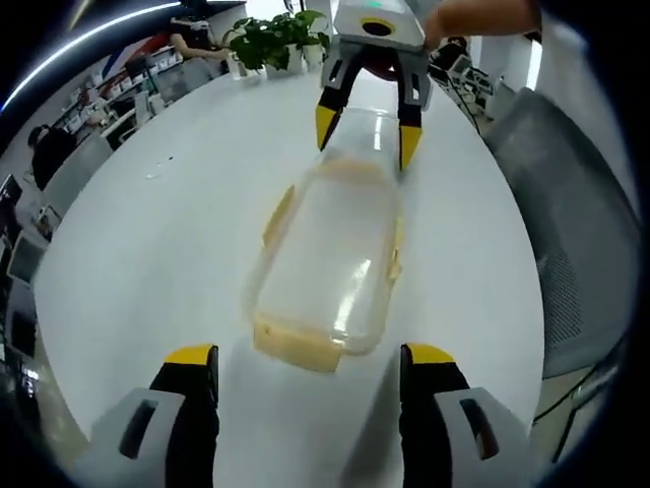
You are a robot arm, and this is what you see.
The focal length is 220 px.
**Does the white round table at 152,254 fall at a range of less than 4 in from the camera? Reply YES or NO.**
NO

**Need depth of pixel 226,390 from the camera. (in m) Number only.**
0.12

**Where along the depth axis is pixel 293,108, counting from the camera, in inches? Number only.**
15

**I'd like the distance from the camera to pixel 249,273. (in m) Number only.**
0.18

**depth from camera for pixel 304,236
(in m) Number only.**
0.19

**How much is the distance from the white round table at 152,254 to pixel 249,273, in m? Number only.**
0.14

